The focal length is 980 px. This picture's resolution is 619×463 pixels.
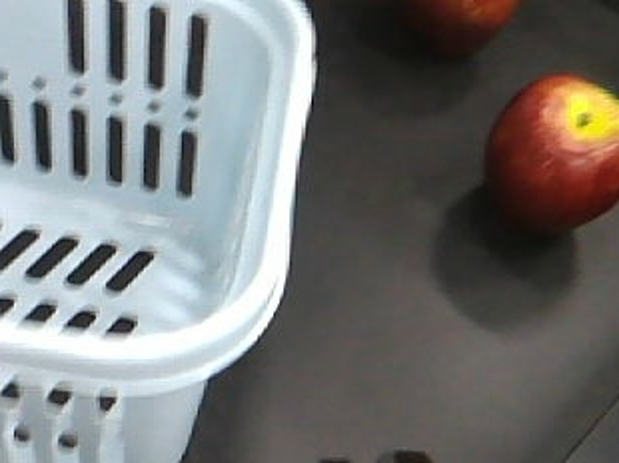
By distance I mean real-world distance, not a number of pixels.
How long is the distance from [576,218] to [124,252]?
0.735ft

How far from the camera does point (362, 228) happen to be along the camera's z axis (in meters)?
0.518

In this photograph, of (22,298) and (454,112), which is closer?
(22,298)

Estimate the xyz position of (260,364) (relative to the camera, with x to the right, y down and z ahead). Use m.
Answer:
(-0.022, 0.061, 0.454)

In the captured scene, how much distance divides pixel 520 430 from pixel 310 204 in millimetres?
161

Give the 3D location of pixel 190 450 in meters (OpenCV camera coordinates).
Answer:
(-0.050, 0.093, 0.419)

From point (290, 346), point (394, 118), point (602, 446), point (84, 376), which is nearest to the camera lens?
point (84, 376)

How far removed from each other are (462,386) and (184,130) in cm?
17.6

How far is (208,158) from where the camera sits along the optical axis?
444mm

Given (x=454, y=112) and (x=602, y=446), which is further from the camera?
(x=454, y=112)

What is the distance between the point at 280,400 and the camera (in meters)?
0.443

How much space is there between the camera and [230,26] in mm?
391

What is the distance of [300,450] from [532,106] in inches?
7.94

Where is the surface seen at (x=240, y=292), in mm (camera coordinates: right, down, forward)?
(-20, 18, 296)

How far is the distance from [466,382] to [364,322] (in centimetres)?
5.7

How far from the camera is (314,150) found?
21.60 inches

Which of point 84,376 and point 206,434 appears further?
point 206,434

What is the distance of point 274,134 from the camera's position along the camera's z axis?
35.0cm

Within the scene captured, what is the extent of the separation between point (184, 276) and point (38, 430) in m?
0.134

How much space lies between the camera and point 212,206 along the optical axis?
18.11 inches

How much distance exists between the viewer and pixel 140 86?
425 mm

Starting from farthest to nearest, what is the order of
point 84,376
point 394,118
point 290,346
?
point 394,118 → point 290,346 → point 84,376

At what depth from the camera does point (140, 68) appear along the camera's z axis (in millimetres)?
418
